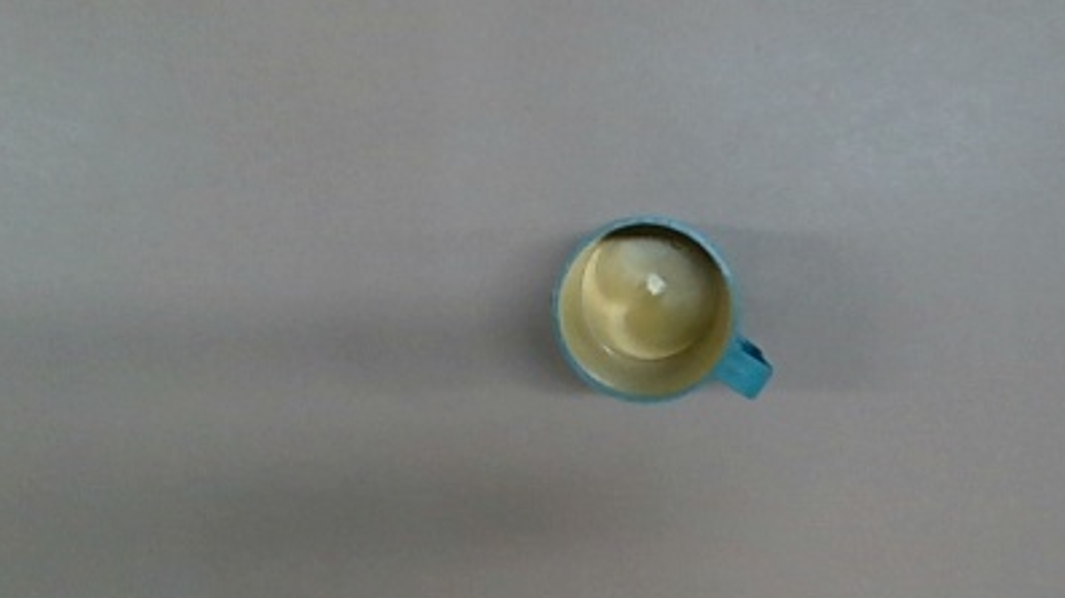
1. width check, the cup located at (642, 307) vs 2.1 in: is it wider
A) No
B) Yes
B
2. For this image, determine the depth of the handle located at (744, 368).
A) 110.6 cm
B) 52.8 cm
B
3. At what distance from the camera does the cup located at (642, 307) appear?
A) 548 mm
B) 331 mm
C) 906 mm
A
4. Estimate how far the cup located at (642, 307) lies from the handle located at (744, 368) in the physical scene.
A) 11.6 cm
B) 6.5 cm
B
